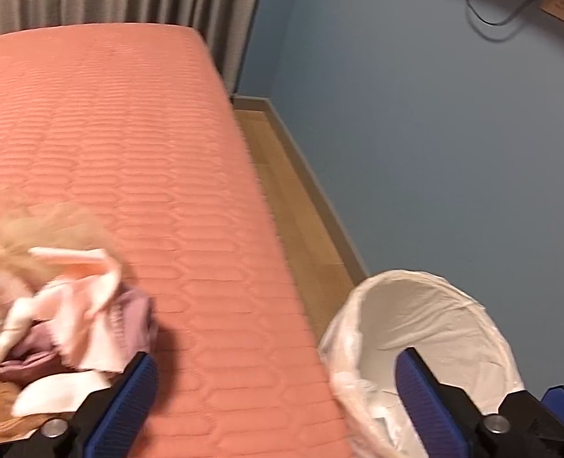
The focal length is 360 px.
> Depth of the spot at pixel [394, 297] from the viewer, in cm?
41.7 cm
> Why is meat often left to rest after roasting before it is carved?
Resting helps the meat hold on to its juices when it is cut.
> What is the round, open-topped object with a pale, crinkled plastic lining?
It is a bin lined with a plastic bag.
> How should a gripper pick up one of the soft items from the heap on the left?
Pinch a loose fold and lift gently.
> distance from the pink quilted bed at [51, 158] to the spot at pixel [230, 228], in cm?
27.3 cm
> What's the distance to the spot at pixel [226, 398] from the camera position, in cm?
25.9 cm
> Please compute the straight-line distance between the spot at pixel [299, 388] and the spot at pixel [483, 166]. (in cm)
61.6 cm
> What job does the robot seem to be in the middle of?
It seems to be tidying up a pile of fabric items, perhaps by moving them into a container.
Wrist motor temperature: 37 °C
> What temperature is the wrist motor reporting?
The wrist motor is reporting 37 °C.
